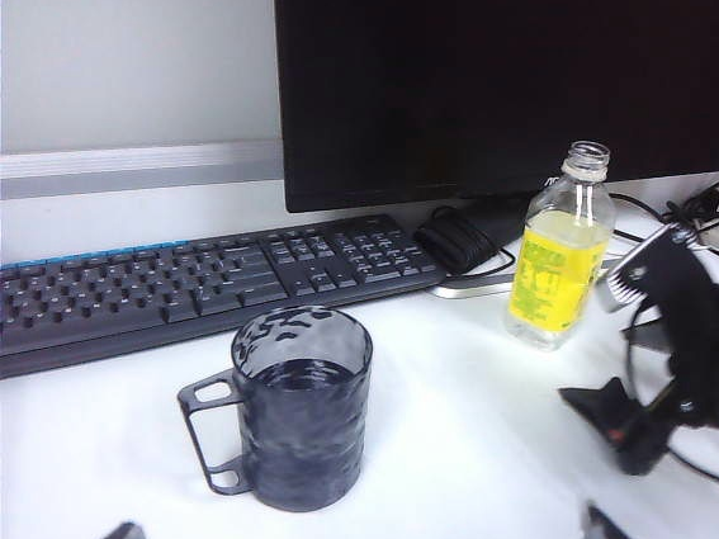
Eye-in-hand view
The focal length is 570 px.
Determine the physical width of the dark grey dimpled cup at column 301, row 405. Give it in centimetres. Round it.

10

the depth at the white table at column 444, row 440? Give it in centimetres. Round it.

40

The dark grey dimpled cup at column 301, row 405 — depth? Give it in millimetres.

289

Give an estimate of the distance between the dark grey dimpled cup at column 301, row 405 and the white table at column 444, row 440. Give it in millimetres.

138

